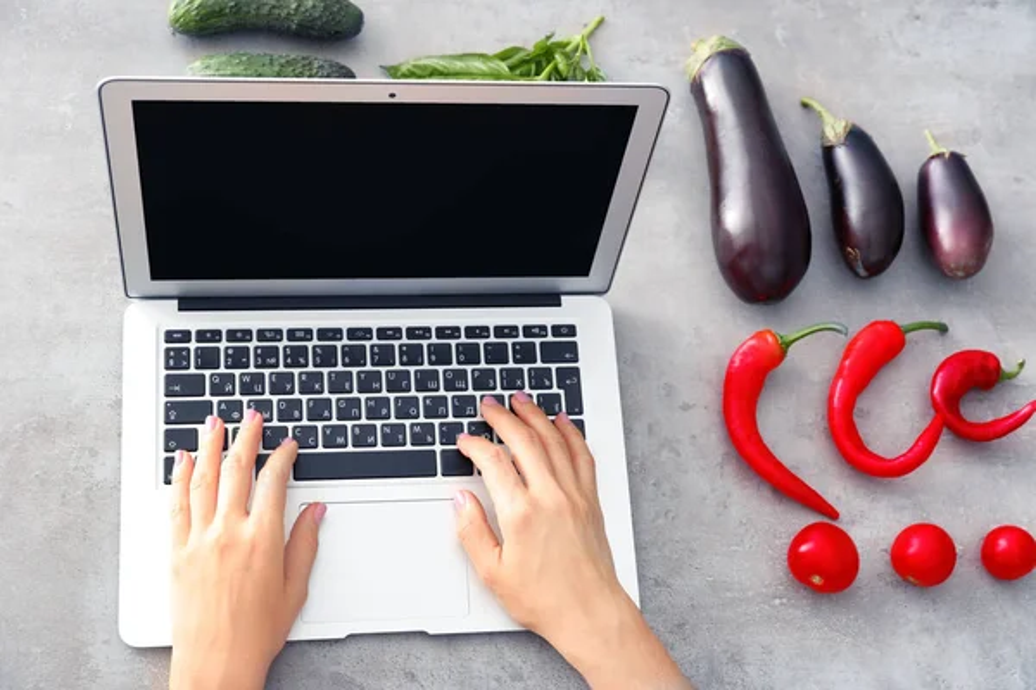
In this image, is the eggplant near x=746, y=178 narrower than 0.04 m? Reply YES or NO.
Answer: NO
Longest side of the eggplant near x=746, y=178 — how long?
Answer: 0.19 m
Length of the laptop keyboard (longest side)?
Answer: 0.27 m
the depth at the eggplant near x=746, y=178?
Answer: 1.28 m
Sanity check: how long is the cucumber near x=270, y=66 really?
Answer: 0.11 m
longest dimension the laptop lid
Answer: 0.32 m
